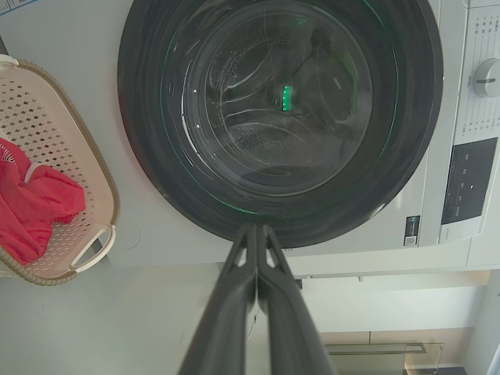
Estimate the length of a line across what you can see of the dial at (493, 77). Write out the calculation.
Physical size ≈ 4.9 cm
Opposite edges: (493, 58), (493, 97)
Size in pixels = 97 − 58 = 39 px
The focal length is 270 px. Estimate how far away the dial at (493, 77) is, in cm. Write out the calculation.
Distance = focal length × physical size / size in pixels = 270 × 4.9 / 39 = 33.9 cm
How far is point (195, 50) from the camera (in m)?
0.355
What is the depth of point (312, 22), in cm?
35.1
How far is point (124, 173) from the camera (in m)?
0.442
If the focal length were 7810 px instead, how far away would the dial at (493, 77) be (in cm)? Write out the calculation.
Distance = focal length × physical size / size in pixels = 7810 × 4.9 / 39 = 981.3 cm
